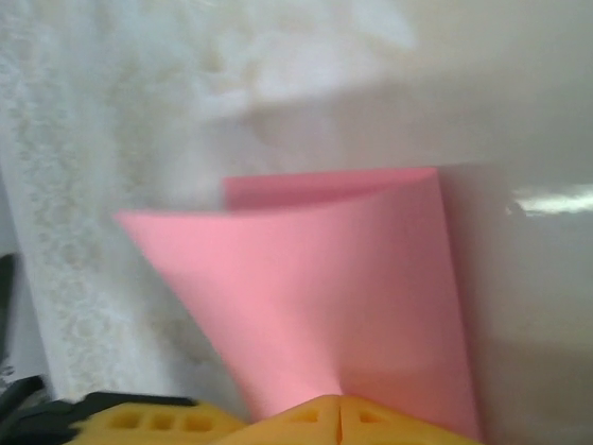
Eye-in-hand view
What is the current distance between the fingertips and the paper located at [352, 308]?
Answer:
About 2.4 cm.
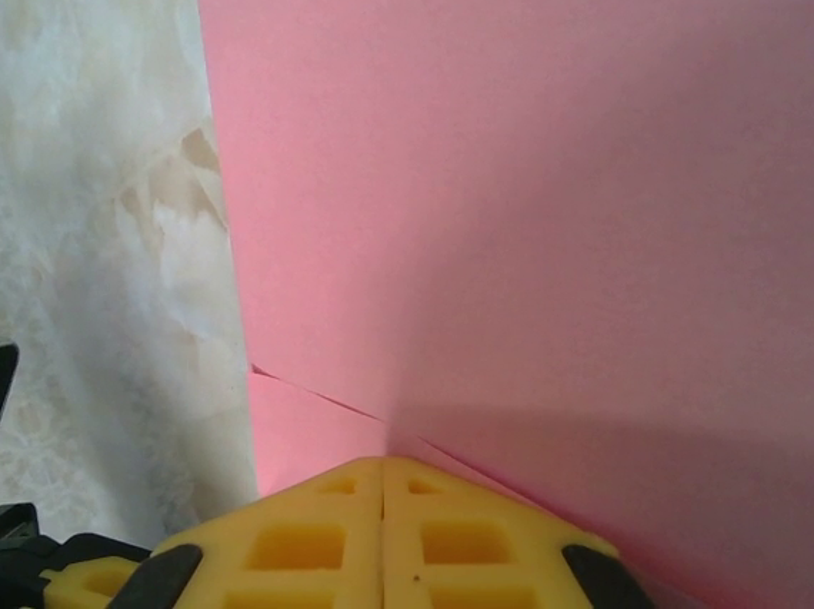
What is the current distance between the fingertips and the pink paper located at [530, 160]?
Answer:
About 5.9 cm.
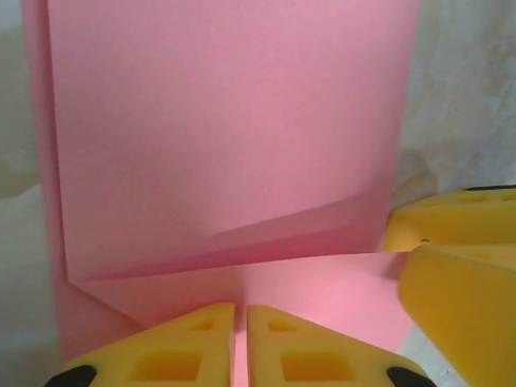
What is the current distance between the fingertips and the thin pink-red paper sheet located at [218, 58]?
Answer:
About 5.8 cm.
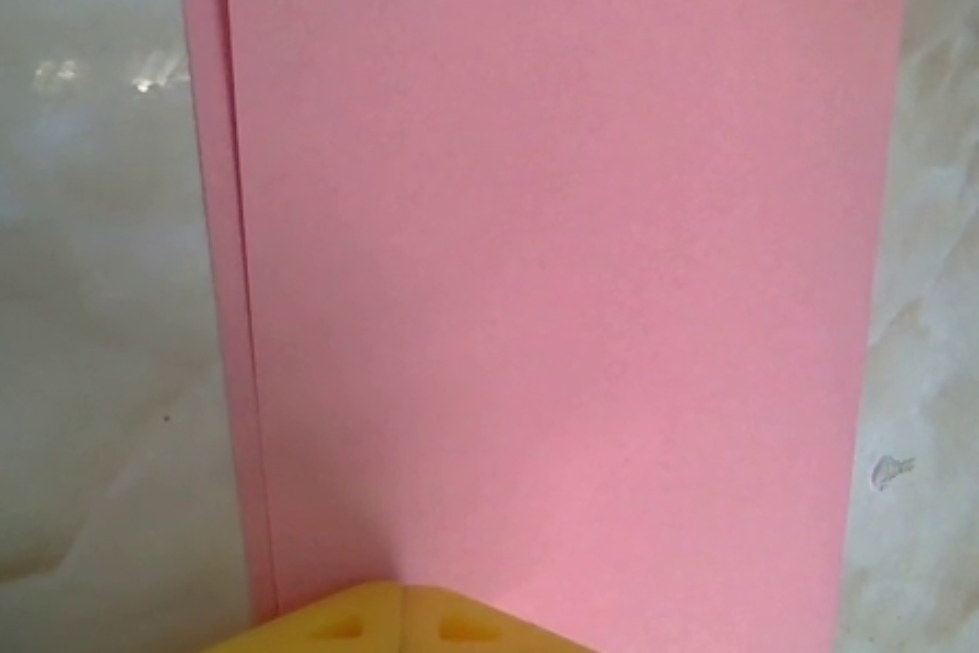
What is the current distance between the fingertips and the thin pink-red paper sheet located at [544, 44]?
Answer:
About 6.3 cm.
